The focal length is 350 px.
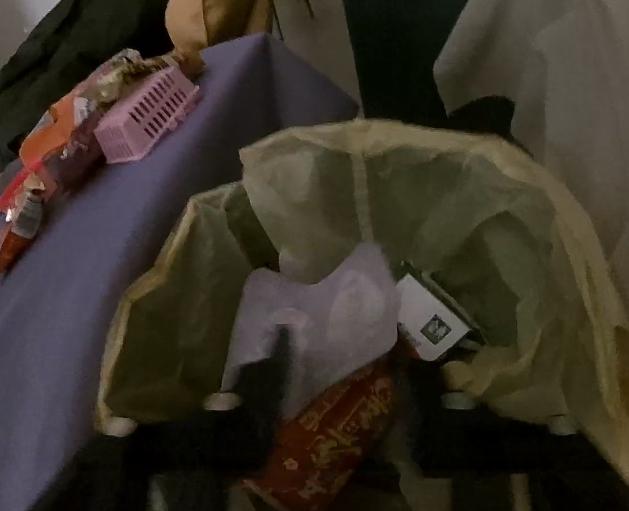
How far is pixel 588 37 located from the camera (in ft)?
0.300

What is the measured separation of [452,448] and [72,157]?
0.291 metres

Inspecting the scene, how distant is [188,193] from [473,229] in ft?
0.554

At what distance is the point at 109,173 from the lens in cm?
23.0

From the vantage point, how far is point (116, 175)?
0.222 meters

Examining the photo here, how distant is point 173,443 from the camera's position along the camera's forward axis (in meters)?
0.066

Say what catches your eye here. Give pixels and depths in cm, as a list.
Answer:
- liner (451, 184): 18.0 cm

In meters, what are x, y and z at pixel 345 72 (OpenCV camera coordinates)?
(0.134, -0.847, 1.480)

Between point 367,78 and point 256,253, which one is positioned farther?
point 367,78

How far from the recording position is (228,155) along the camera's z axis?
25.6cm

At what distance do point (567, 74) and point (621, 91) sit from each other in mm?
67

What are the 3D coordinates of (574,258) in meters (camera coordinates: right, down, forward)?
(0.088, 0.001, 0.097)

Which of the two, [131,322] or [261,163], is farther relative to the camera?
[261,163]

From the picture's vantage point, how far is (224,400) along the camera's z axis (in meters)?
0.081

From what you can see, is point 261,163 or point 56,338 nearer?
point 56,338

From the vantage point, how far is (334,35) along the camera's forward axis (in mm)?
1840

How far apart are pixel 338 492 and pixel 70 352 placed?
131mm

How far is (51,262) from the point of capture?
0.607 ft
